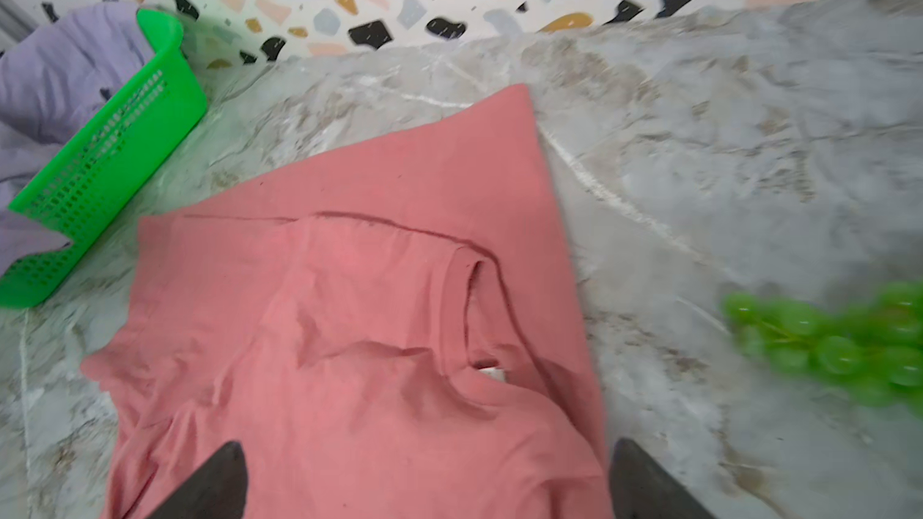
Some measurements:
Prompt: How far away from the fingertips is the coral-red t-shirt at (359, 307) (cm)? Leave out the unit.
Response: 25.4

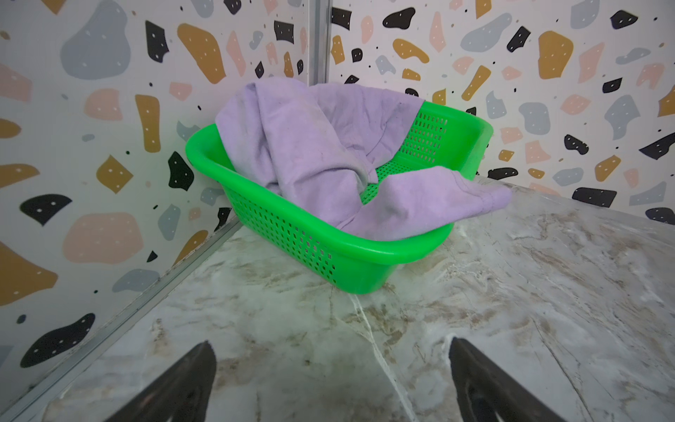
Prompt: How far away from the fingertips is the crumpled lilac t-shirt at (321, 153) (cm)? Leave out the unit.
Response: 19.8

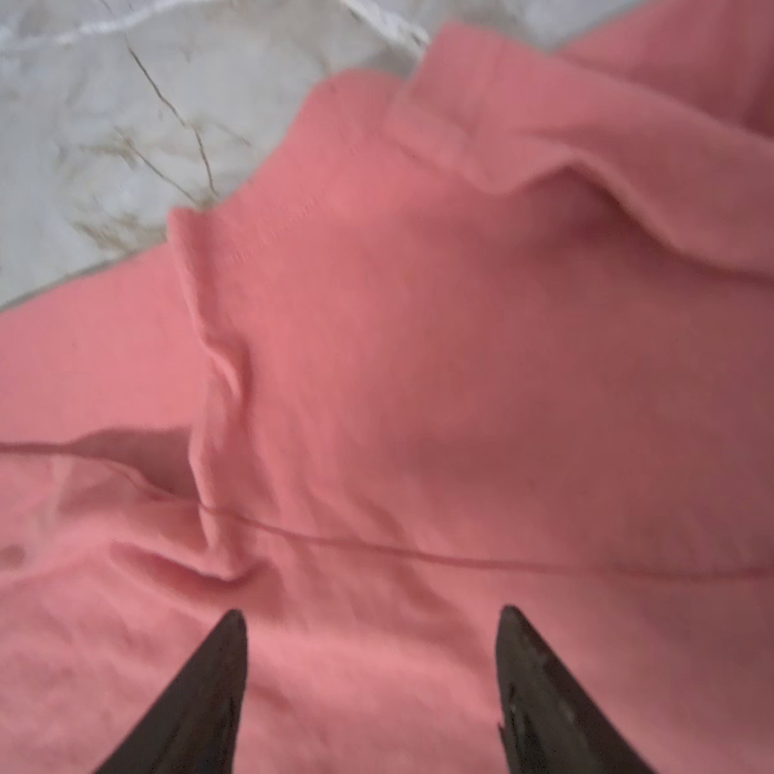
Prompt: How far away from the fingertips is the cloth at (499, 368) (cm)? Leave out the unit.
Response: 7.7

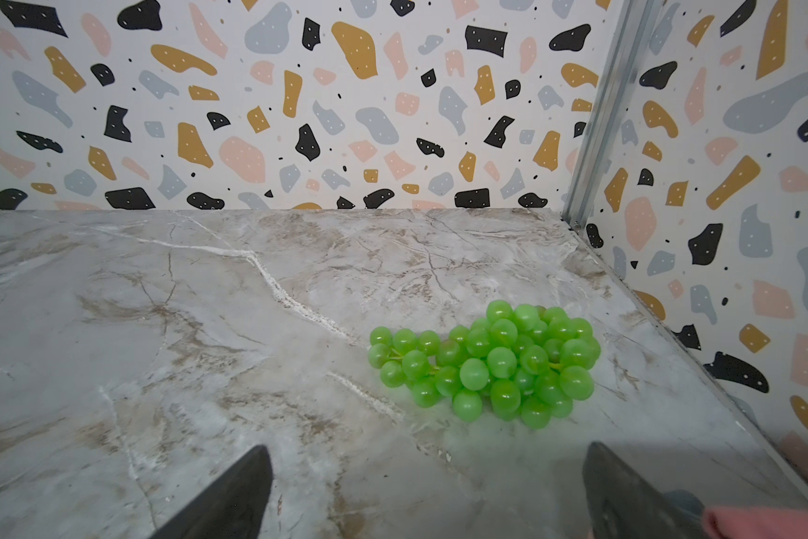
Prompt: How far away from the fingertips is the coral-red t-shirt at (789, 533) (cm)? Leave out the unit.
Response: 11.4

